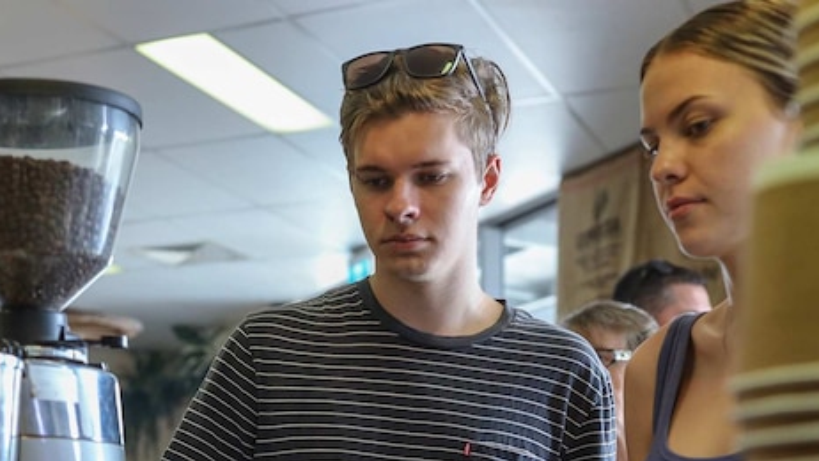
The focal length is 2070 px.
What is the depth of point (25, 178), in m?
1.802
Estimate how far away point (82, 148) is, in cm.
187.3
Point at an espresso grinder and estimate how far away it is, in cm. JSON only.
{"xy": [36, 419], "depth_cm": 168.1}
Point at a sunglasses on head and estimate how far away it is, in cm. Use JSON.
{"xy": [410, 64], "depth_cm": 203.6}
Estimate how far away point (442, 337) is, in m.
2.094
